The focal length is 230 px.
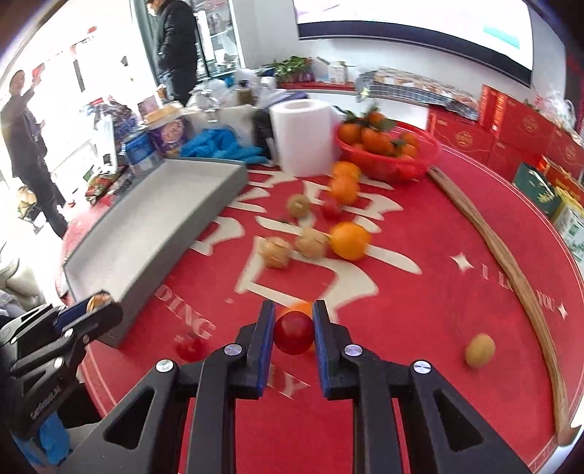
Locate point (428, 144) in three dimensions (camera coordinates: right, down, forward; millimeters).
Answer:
(212, -165, 282)

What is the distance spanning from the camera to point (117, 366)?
0.15m

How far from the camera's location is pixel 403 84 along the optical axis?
1.02 meters

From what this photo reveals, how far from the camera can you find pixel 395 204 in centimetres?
25.4

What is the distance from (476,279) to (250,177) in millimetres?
327

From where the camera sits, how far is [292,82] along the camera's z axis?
157.5cm

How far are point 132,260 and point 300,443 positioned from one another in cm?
28.1

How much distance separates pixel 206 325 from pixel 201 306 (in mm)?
22

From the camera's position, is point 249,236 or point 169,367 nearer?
point 169,367

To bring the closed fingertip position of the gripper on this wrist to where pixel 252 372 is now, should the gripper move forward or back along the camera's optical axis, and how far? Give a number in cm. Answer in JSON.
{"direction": "back", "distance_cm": 6.1}

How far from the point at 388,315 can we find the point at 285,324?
0.11m

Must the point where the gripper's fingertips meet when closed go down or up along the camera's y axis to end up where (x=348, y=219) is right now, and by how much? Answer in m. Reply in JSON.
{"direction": "up", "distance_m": 0.070}

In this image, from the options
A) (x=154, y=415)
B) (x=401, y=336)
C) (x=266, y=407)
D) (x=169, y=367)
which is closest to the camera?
(x=154, y=415)

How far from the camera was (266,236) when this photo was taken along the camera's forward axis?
0.24 metres

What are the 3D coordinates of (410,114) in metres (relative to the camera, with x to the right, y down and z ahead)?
(0.773, -0.902, 1.160)

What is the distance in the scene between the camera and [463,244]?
8.00 inches

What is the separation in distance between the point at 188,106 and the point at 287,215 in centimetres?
37.7

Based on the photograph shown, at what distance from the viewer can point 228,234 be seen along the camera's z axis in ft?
0.83

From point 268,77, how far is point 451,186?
1.192ft

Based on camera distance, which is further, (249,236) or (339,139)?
(339,139)

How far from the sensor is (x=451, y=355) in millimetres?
136

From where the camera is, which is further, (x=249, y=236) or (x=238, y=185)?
(x=238, y=185)

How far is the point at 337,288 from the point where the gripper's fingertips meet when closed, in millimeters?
74

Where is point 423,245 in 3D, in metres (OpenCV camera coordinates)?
(0.137, -0.004, 0.210)

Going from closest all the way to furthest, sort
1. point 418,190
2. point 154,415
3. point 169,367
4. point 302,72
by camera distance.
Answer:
point 154,415
point 169,367
point 418,190
point 302,72

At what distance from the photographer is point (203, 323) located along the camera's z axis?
18.4 cm

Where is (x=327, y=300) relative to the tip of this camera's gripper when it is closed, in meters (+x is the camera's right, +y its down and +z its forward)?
(0.027, 0.007, 0.057)
